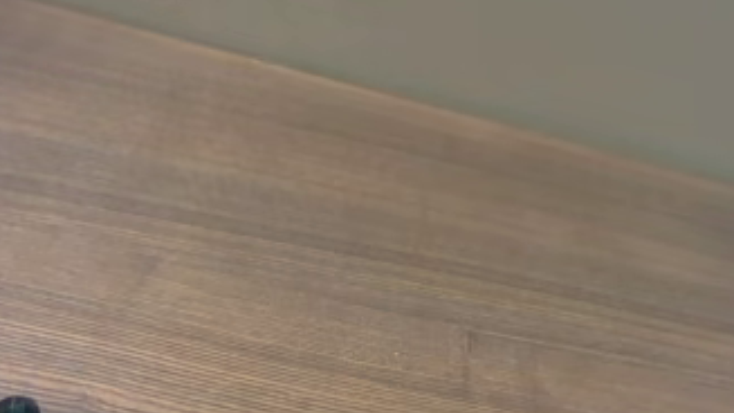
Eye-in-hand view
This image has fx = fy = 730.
Work out how far point (539, 369) is from the camera's viewpoint. Tell me briefly. Approximately 0.378 m.
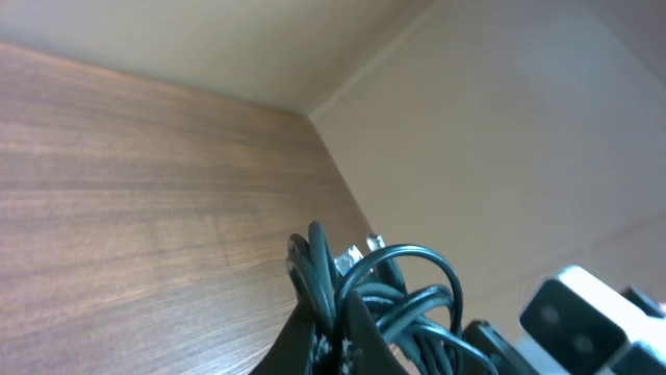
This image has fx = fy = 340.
Work out how far point (281, 264) is from the camera's viewpoint. Tell me briefly. Approximately 0.606 m.
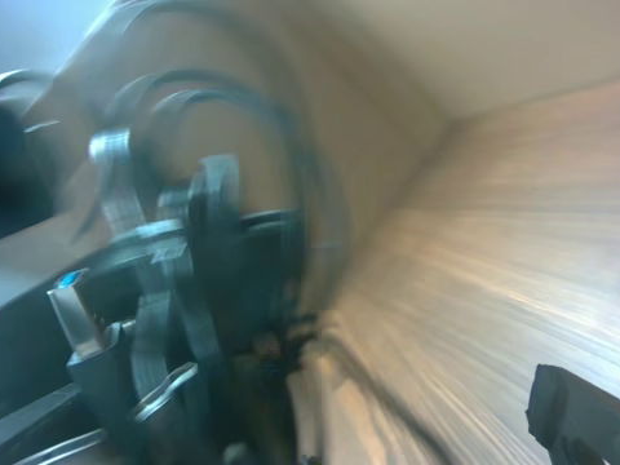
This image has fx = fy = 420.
Work out how far point (211, 30) is from the camera's viewpoint. Tell me briefly. Approximately 0.933 m.
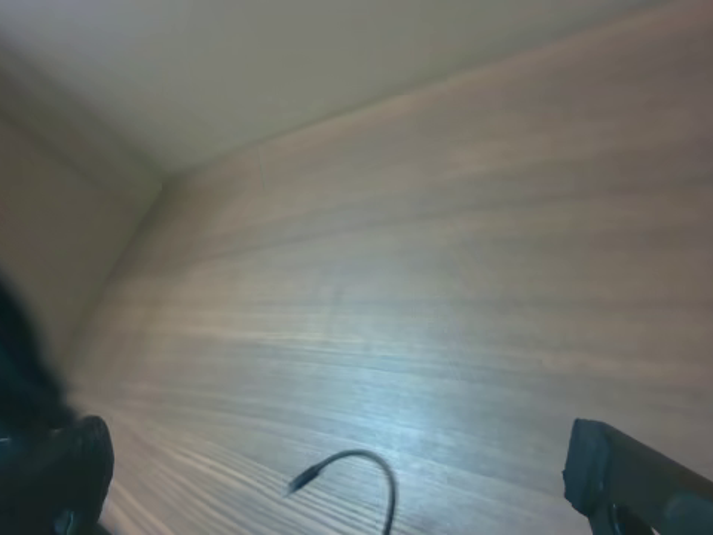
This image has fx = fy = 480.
Work out how far point (158, 177) is from the camera's viewpoint. Tell me briefly. Approximately 1.066 m.
